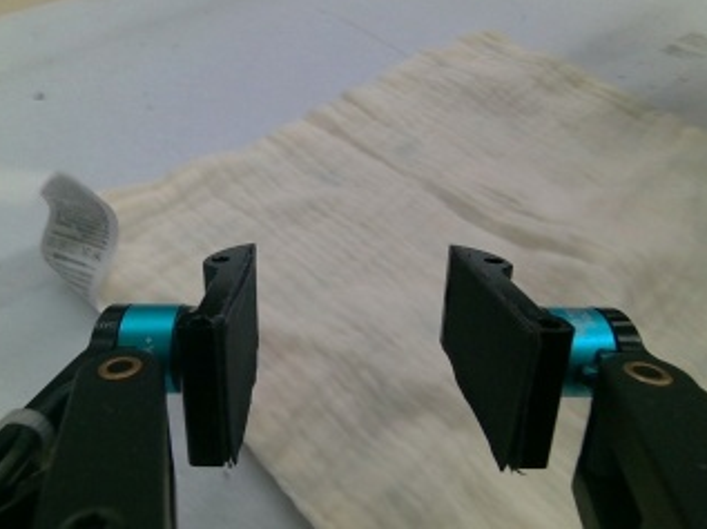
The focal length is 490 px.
From the viewpoint of the camera, is the white care label to the right or left of the cloth located at (491, 155)?
Left.
To place the cloth located at (491, 155) at the white care label, would a person move it down or up in the picture?
Down.
Would the white care label be too wide for fingers opened to 7cm? (yes/no)
No.
